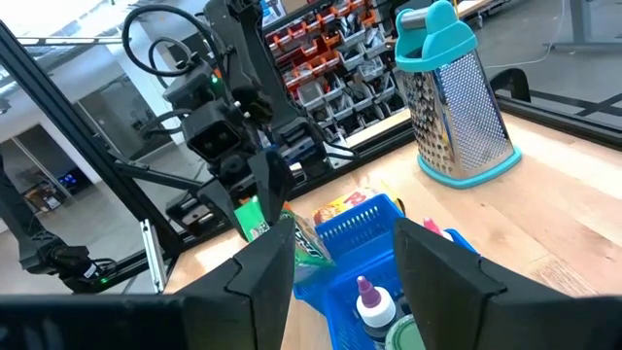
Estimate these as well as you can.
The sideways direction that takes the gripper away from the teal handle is left.
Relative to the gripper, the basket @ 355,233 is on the right.
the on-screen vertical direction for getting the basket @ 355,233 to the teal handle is up
